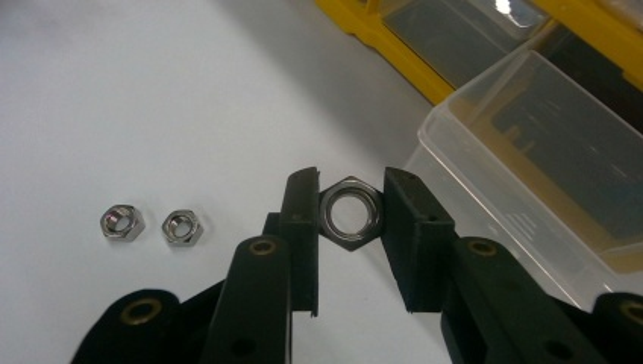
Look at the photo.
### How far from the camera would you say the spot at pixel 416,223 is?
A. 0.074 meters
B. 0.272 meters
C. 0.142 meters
A. 0.074 meters

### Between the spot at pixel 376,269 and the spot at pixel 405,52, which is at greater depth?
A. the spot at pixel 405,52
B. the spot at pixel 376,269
A. the spot at pixel 405,52

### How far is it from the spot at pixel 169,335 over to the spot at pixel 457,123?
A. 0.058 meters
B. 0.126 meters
B. 0.126 meters

